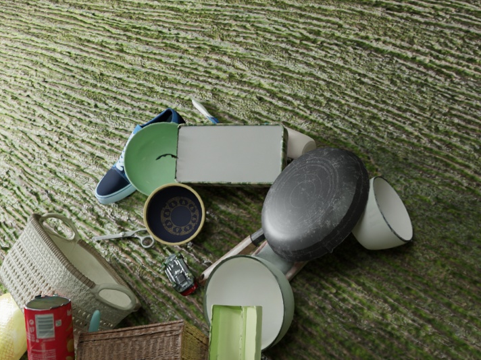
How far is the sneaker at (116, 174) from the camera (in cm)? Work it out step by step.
Edges: (172, 108), (102, 204)
True span across the view ≈ 24.1 cm
Apparent span = sqrt((172 - 102)^2 + (204 - 108)^2) = 119 px
Focal length ≈ 620 px
Distance = focal length * true span / apparent span = 620 * 24.1 / 119 = 125.6 cm
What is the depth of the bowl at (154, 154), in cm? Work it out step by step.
Edges: (149, 124), (149, 194)
True span across the view ≈ 13.6 cm
Apparent span = 194 - 124 = 70 px
Distance = focal length * true span / apparent span = 620 * 13.6 / 70 = 120.5 cm
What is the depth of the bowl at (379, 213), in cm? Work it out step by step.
Edges: (378, 176), (378, 250)
True span across the view ≈ 11.6 cm
Apparent span = 250 - 176 = 74 px
Distance = focal length * true span / apparent span = 620 * 11.6 / 74 = 97.2 cm
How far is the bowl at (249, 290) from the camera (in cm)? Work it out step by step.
Edges: (263, 258), (263, 350)
True span across the view ≈ 14.2 cm
Apparent span = 350 - 258 = 92 px
Distance = focal length * true span / apparent span = 620 * 14.2 / 92 = 95.7 cm
